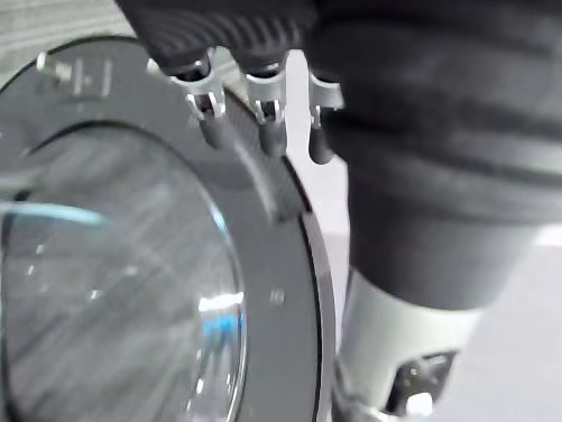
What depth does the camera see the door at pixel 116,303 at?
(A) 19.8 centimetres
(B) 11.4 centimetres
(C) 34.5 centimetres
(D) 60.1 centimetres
(A)
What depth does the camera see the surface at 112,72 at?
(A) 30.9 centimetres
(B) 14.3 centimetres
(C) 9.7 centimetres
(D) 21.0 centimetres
(D)
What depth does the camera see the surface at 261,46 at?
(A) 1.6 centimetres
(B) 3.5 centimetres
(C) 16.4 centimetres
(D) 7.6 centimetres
(D)
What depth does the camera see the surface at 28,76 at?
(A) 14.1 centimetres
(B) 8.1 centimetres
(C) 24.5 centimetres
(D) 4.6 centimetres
(C)
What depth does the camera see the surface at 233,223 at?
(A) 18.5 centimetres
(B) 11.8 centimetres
(A)
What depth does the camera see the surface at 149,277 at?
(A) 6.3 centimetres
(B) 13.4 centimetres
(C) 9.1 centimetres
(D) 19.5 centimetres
(D)
